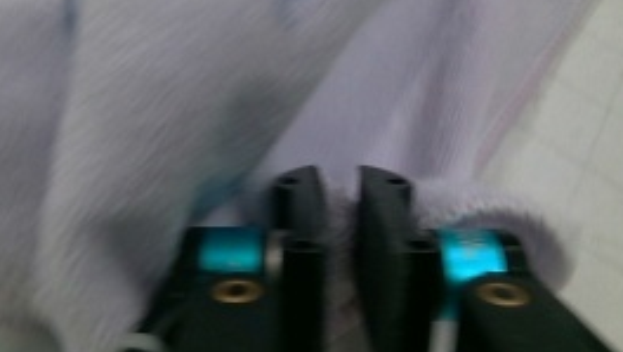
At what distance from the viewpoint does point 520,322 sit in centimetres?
6.6

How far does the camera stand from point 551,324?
6.5cm

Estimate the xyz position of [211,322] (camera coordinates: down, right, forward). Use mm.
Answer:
(19, -13, 64)

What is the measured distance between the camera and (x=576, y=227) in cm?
12.6

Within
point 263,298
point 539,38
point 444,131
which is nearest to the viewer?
point 263,298

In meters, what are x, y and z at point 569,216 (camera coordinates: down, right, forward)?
(0.010, 0.062, 0.126)

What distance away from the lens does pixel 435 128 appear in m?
0.12

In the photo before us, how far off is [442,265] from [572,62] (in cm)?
9.2

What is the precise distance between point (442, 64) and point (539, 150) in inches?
1.35

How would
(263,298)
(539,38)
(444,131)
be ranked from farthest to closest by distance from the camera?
(539,38), (444,131), (263,298)

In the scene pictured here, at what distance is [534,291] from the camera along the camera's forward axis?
72 millimetres

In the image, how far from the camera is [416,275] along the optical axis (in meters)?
0.08

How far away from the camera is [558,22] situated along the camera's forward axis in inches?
5.47

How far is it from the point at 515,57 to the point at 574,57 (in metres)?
0.03

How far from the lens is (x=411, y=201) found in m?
0.09

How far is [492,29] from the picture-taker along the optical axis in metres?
0.13

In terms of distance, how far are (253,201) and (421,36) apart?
0.06 metres

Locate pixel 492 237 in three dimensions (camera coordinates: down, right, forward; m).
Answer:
(0.010, 0.029, 0.085)

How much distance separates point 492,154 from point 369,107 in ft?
0.09

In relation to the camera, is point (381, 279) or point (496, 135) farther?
point (496, 135)

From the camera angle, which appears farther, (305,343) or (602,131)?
(602,131)

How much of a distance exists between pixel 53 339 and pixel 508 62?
113 mm

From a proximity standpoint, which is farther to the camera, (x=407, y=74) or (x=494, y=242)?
(x=407, y=74)
